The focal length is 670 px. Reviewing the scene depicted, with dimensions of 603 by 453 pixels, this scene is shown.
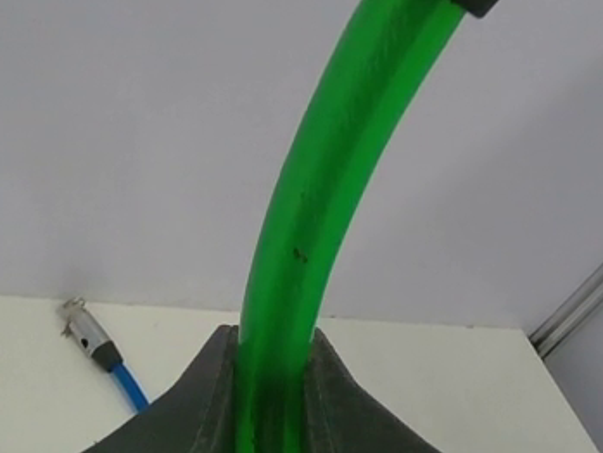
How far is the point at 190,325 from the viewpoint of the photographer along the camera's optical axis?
70.8cm

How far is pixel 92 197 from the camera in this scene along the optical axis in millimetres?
585

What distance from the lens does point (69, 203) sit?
0.581 m

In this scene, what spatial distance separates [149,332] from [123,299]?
0.145ft

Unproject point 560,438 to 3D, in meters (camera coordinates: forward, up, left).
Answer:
(0.832, -0.265, -0.324)

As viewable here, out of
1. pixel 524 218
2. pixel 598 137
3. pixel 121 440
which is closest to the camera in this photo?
pixel 121 440

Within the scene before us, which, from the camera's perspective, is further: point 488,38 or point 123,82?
point 488,38

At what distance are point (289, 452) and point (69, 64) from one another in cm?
44.3

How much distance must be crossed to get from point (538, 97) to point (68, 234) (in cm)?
46.2

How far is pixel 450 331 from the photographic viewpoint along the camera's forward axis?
89.8cm

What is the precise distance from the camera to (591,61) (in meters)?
0.643

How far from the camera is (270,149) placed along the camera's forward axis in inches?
23.82

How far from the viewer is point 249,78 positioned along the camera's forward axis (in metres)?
0.548

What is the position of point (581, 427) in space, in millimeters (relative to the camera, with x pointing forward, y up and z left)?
(865, -262, -364)

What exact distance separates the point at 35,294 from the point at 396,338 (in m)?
0.431

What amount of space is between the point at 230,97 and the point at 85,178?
142mm

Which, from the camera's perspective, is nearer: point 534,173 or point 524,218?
point 534,173

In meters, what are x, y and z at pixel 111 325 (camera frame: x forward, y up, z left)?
(0.662, -0.100, 0.190)

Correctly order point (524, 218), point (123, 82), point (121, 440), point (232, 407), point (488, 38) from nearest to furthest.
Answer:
1. point (121, 440)
2. point (232, 407)
3. point (123, 82)
4. point (488, 38)
5. point (524, 218)

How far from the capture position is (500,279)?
86.2 cm

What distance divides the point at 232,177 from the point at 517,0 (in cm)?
28.5

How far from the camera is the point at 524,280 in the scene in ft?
2.894

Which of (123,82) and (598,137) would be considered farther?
(598,137)
